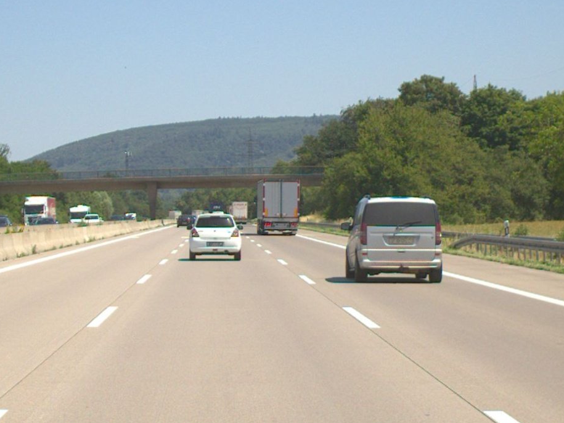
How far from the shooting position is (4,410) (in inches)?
618

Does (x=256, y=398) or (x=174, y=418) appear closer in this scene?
(x=174, y=418)

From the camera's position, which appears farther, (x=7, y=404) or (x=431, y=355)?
(x=431, y=355)

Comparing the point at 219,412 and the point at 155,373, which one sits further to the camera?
the point at 155,373

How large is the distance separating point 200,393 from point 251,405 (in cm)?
103

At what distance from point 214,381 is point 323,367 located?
1.89 meters

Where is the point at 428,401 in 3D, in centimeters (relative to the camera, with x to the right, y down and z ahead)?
(118, 152, 1696)

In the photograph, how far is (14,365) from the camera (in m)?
20.6

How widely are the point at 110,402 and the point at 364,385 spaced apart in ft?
8.78

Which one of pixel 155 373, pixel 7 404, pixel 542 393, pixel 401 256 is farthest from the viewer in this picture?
pixel 401 256

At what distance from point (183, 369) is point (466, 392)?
331 cm

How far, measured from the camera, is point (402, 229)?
4483cm

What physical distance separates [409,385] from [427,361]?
3.03m

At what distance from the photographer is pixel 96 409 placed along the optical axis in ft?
52.5

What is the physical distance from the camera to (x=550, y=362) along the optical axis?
21.2 metres

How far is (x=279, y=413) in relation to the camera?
52.1 ft

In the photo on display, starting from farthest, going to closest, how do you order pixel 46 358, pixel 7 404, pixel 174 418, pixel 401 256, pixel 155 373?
pixel 401 256 → pixel 46 358 → pixel 155 373 → pixel 7 404 → pixel 174 418

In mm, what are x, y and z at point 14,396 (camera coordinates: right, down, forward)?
(-2192, 1504, 17242)

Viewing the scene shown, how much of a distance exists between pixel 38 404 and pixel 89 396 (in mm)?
778

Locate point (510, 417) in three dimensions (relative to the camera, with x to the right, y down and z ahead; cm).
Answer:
(169, 151, 1562)

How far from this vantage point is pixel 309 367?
20728mm

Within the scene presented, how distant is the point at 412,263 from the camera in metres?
44.8

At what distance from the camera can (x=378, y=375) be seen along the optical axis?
64.1 feet
